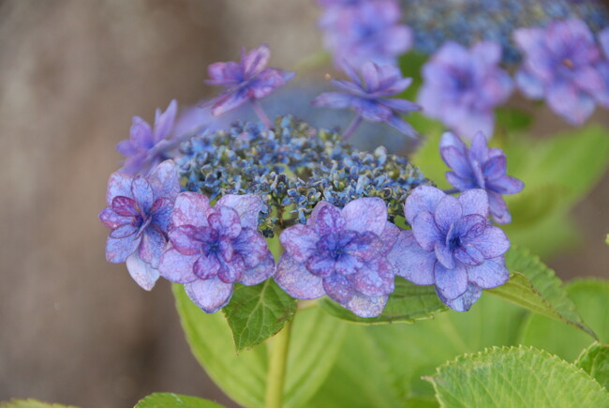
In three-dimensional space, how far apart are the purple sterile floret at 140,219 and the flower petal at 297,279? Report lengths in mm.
about 54mm
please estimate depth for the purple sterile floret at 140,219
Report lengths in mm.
about 343mm
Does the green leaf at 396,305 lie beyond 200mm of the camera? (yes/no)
yes
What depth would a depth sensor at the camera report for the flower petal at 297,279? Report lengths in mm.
about 337mm
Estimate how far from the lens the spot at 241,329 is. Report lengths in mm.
about 350mm
